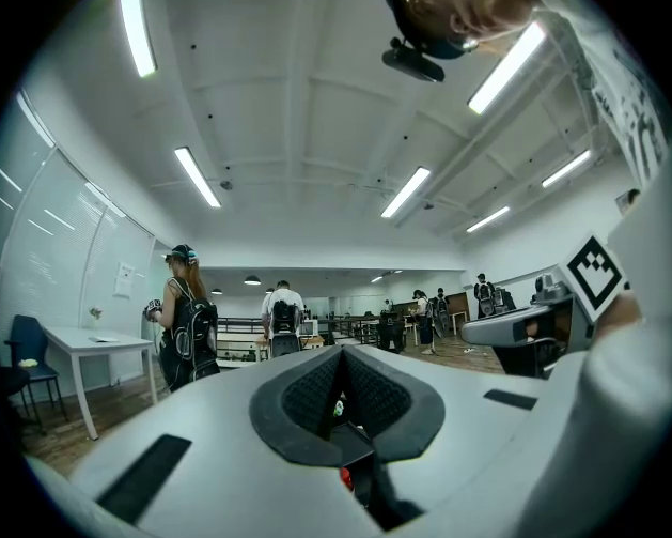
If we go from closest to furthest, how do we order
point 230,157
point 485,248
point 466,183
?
1. point 230,157
2. point 466,183
3. point 485,248

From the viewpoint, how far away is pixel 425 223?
14.246 ft

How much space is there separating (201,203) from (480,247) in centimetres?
785.8

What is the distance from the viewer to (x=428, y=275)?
17.437ft

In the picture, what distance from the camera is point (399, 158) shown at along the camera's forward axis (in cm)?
249.0

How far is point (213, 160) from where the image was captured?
2057 millimetres

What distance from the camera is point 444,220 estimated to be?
4.201m

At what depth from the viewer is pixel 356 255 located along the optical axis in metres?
3.850

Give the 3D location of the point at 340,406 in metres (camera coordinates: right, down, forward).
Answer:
(0.015, 0.534, 0.513)

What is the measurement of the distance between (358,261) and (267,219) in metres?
2.383

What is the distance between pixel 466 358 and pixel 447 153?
384.8 cm

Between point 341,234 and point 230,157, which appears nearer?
point 230,157

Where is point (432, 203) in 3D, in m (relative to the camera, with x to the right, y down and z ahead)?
(1.741, -1.187, 2.561)

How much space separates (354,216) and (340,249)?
1051 mm

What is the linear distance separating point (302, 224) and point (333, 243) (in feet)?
2.878

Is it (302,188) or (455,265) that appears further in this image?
(455,265)

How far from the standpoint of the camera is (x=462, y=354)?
2.607m

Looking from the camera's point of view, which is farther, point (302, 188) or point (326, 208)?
point (326, 208)

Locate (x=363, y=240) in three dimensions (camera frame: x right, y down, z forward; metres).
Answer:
(0.702, -0.732, 4.012)

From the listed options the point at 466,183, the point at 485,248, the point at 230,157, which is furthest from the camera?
the point at 485,248

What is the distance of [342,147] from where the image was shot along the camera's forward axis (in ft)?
7.726

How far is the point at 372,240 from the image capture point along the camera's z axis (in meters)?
4.070

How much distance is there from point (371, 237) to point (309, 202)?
1783mm
